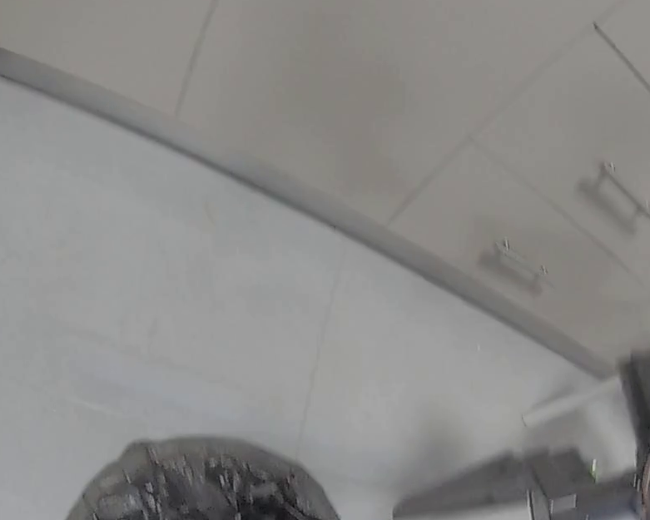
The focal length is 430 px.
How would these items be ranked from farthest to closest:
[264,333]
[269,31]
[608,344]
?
1. [608,344]
2. [264,333]
3. [269,31]

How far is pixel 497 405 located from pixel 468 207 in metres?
0.413

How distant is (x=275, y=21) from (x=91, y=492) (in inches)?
21.13

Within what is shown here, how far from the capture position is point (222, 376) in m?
0.611

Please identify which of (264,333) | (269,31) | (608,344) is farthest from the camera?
(608,344)

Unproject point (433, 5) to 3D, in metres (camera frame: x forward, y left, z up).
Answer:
(0.487, -0.106, 0.303)

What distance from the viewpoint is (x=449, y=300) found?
89.7 cm

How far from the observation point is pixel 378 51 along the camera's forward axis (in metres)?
0.546

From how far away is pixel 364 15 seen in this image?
51.9cm

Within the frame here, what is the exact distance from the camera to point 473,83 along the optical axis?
53.9cm

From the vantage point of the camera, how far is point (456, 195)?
0.674 m

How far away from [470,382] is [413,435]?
0.195 metres

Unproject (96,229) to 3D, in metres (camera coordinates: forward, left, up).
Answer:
(0.659, 0.343, 0.060)

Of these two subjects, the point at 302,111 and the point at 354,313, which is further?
the point at 354,313

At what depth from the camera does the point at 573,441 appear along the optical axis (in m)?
0.835

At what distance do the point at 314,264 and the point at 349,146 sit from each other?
22.4 centimetres

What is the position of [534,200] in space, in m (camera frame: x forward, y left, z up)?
(0.634, -0.315, 0.105)

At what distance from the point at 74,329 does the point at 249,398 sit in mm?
256

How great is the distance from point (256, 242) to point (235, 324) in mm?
160

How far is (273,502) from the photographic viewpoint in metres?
0.318

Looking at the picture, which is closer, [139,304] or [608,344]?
[139,304]

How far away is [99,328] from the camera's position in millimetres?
579

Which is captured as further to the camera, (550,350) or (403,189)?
(550,350)
